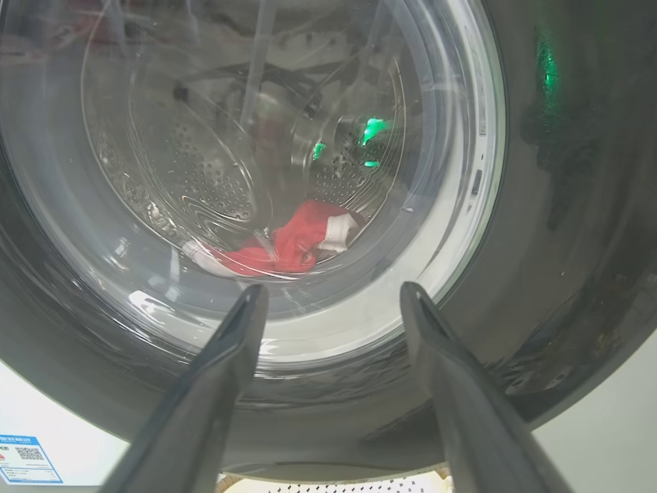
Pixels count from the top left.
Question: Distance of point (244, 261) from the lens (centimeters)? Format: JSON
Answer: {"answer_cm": 36.5}

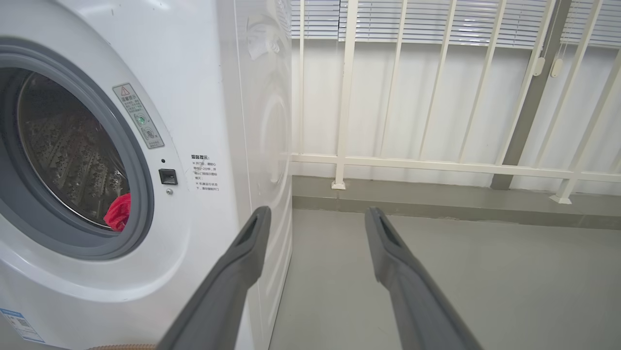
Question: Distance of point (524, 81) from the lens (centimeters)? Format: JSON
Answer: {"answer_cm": 106.0}

